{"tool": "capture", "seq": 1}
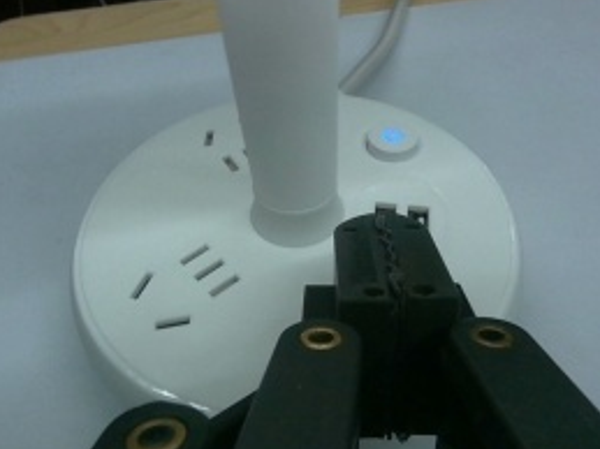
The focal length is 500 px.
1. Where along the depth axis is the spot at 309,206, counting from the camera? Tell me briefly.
Estimated at 12.2 cm.
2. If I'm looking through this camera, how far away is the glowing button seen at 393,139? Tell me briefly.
15.0 cm, roughly.
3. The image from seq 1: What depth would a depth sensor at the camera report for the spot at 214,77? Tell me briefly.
23.8 cm.
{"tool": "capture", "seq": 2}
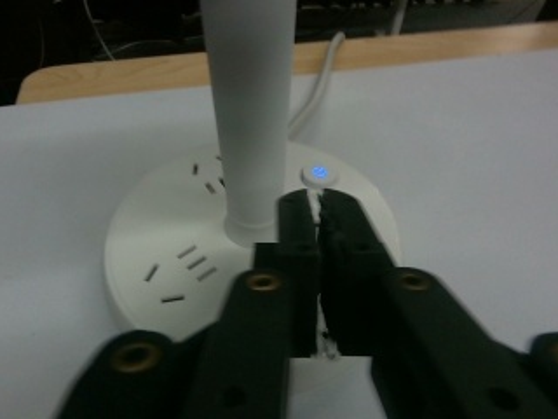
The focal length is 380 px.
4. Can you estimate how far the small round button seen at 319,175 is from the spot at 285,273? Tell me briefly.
Around 9.8 cm, point to point.
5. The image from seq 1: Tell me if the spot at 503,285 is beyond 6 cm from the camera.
Yes
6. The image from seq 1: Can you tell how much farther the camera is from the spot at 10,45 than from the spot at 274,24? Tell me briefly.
22.3 cm, approximately.
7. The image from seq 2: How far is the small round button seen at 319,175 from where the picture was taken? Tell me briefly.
Roughly 17.0 cm from the viewpoint.
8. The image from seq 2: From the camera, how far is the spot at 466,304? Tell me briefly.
Depth: 16.4 cm.
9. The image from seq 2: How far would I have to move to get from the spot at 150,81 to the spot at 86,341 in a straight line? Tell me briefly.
About 23.5 cm apart.
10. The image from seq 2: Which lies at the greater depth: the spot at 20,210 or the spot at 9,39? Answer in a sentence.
My answer is the spot at 9,39.
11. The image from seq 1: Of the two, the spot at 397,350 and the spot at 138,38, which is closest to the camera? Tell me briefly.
Looks like the spot at 397,350.
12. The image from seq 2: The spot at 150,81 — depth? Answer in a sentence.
It's about 31.8 cm away.
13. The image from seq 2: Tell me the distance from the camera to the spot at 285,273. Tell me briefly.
7.8 cm from the camera.
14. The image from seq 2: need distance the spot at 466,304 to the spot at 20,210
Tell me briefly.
Approximately 22.0 cm.
